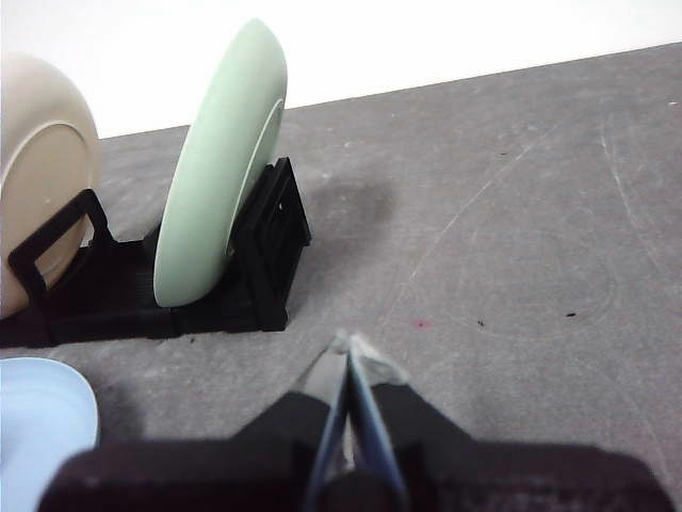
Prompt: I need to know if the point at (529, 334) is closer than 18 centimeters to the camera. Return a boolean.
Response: False

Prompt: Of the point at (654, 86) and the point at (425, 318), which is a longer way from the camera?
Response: point at (654, 86)

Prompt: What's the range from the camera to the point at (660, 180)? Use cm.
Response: 39.3

